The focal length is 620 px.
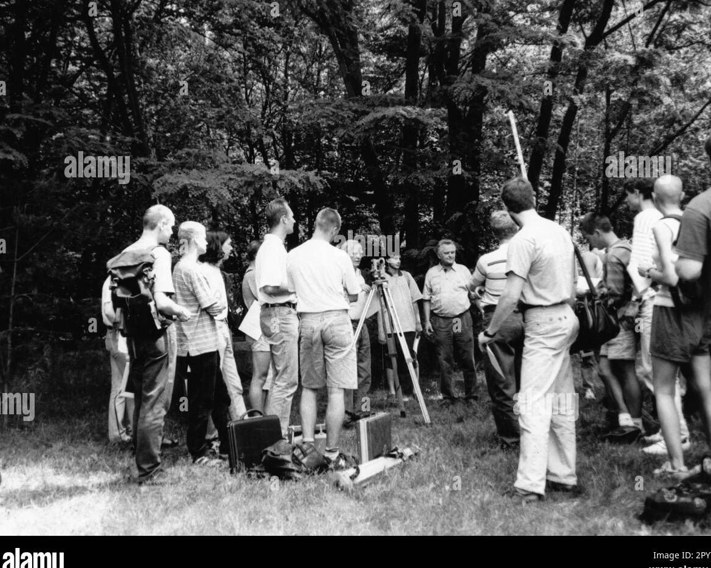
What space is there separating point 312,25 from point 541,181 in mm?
5782

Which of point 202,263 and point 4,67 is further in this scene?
point 4,67

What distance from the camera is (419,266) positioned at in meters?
9.01

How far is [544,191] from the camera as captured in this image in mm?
12584

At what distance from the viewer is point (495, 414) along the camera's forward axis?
5402 mm

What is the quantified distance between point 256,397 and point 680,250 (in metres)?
3.99

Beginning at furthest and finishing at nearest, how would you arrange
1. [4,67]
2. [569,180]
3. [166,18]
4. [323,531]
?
[569,180] → [166,18] → [4,67] → [323,531]

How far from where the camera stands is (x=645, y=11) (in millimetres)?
10083

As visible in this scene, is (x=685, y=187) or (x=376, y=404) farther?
(x=685, y=187)

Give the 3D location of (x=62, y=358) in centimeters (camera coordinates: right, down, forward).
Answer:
(-334, 85, 710)

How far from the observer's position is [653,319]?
3.95m

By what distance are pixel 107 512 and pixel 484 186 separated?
25.5ft

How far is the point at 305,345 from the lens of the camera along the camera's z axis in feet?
16.6

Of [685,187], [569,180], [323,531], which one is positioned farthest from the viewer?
[569,180]

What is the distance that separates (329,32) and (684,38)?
5479 millimetres

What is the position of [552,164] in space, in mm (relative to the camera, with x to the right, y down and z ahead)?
(3897, -2350, 12062)

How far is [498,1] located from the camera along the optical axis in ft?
28.2

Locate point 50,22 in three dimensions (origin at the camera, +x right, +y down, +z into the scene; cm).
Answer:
(-339, -290, 687)

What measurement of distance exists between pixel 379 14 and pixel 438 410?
6.38m

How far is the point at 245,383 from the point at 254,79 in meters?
4.92

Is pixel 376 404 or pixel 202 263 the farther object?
pixel 376 404

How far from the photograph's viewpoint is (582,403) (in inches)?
263

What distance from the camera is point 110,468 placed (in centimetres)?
508
